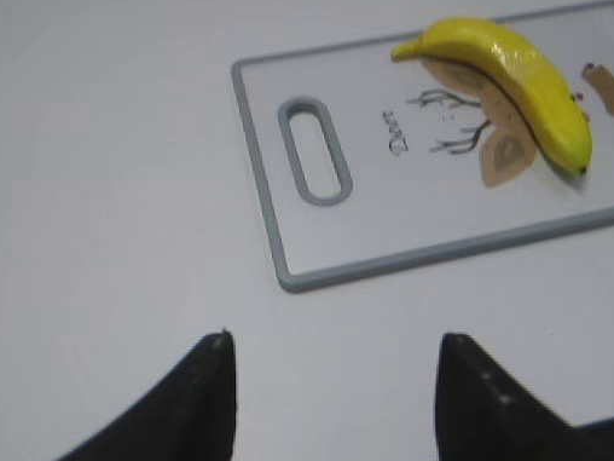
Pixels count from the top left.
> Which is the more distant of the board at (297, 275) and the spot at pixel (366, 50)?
spot at pixel (366, 50)
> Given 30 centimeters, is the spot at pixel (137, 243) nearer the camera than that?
No.
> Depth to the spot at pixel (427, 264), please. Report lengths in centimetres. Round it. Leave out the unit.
41
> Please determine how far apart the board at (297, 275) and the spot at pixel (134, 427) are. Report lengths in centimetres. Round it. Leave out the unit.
31
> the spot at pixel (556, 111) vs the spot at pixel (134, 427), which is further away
spot at pixel (556, 111)
